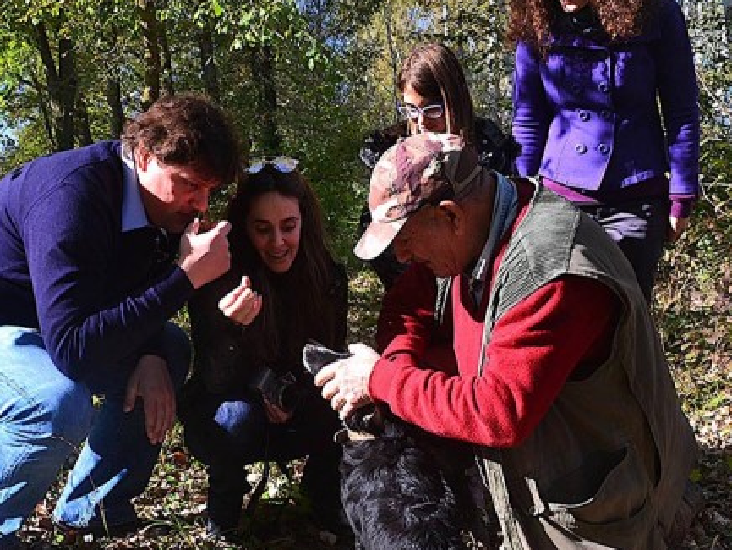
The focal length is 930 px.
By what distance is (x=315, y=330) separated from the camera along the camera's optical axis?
11.1ft

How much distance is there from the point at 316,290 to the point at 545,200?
1059 mm

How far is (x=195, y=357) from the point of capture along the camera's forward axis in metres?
3.36

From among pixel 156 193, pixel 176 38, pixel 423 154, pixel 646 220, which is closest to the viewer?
pixel 423 154

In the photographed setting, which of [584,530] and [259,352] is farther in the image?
[259,352]

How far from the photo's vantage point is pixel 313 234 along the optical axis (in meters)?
3.42

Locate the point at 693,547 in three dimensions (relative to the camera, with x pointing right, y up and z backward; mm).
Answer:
(1119, -932, -3303)

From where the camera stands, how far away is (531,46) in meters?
3.66

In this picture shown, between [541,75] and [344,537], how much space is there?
1.90m

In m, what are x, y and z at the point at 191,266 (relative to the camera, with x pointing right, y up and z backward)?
(-0.54, 0.03, -2.85)

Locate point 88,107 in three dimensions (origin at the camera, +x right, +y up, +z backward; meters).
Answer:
(-5.12, 3.09, -16.92)

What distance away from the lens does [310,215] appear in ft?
11.2

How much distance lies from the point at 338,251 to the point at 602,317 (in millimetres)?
6947

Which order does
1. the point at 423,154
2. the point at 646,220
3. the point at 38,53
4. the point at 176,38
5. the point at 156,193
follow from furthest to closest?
the point at 38,53 → the point at 176,38 → the point at 646,220 → the point at 156,193 → the point at 423,154

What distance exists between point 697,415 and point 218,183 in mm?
2903

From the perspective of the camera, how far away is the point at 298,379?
331 cm

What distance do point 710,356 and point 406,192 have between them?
348 cm

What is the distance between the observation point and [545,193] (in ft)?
8.59

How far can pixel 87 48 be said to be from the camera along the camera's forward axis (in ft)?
42.9

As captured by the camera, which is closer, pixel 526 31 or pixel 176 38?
pixel 526 31

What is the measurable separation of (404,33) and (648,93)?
2288cm

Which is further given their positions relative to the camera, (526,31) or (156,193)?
(526,31)

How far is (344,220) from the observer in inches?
367
